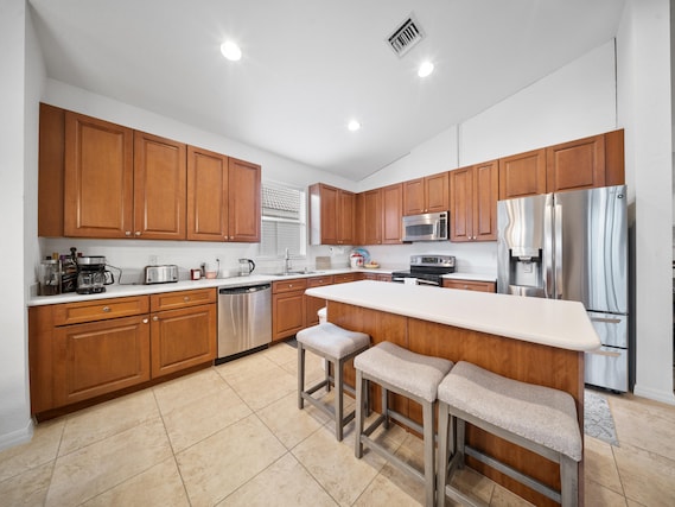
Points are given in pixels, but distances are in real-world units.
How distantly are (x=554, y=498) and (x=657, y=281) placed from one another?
6.57ft

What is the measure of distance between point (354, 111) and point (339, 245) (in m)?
2.29

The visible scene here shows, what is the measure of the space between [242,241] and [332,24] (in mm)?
2424

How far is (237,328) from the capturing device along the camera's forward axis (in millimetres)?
2760

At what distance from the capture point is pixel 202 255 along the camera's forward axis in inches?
123

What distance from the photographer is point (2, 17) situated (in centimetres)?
167

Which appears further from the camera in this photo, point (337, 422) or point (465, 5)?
point (465, 5)

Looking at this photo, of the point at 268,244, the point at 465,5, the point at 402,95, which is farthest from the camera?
the point at 268,244

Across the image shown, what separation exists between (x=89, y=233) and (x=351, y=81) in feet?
9.22

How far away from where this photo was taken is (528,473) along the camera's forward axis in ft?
3.64

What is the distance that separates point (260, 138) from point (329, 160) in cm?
118

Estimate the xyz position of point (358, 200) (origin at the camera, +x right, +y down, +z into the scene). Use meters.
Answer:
(0.46, -1.04, 4.71)

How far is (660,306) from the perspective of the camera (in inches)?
68.6

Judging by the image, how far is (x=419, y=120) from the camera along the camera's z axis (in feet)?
11.0

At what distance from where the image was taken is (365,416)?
1776 mm

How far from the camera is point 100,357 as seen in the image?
205 centimetres

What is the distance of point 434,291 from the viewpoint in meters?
1.80

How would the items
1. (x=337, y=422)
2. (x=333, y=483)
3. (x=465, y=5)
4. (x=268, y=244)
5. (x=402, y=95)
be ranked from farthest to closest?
(x=268, y=244) → (x=402, y=95) → (x=465, y=5) → (x=337, y=422) → (x=333, y=483)

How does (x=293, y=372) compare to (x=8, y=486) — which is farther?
(x=293, y=372)

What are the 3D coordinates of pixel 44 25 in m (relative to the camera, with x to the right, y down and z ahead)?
(-2.09, -1.64, 1.91)

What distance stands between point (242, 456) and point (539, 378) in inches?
67.1

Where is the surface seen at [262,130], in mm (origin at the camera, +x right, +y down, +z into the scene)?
(-929, -1584, 3185)

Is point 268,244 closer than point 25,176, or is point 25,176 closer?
point 25,176
